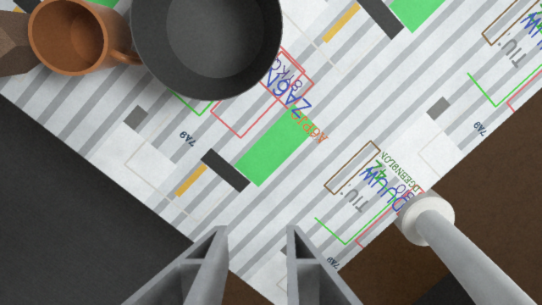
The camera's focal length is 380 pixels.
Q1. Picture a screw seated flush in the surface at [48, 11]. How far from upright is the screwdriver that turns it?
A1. 90°

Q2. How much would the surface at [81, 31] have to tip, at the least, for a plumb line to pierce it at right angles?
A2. 0°

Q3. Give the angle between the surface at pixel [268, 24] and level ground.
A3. 79°

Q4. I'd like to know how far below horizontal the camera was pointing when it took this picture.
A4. 73°

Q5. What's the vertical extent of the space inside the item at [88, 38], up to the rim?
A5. 9.7cm

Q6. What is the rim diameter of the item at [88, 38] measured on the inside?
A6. 7.8cm

